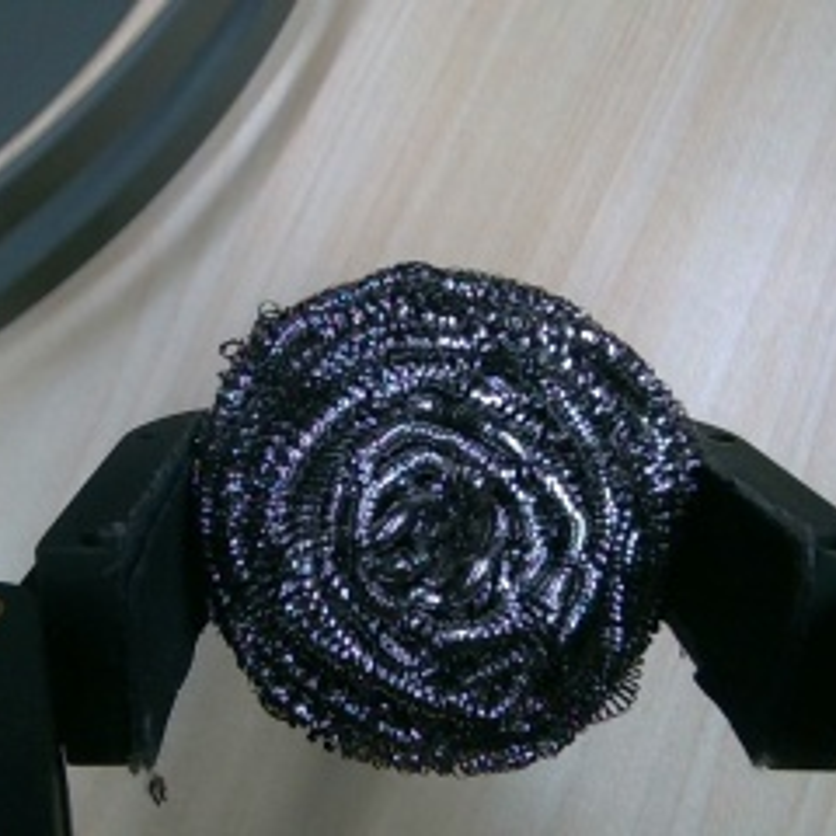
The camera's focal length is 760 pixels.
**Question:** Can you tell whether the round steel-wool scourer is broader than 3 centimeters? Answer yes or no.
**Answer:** Yes.

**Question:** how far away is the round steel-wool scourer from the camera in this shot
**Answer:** 8.0 centimeters or so.

